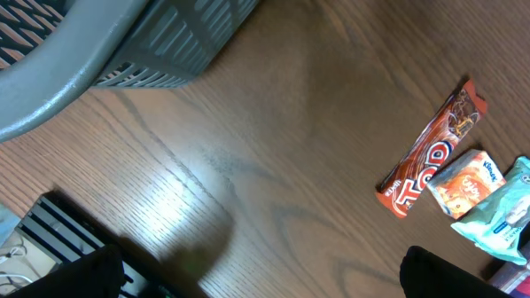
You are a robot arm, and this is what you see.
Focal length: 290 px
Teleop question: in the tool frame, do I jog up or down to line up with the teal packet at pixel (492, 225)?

down

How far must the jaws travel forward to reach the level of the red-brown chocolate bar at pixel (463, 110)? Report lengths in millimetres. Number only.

258

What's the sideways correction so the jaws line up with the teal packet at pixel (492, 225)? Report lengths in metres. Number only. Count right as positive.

0.274

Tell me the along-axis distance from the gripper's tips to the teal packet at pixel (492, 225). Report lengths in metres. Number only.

0.198

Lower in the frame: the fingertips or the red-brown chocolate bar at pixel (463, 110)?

the fingertips

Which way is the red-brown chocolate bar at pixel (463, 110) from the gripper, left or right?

right

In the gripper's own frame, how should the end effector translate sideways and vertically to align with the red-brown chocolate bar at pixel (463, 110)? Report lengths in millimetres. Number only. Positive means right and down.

[238, 23]

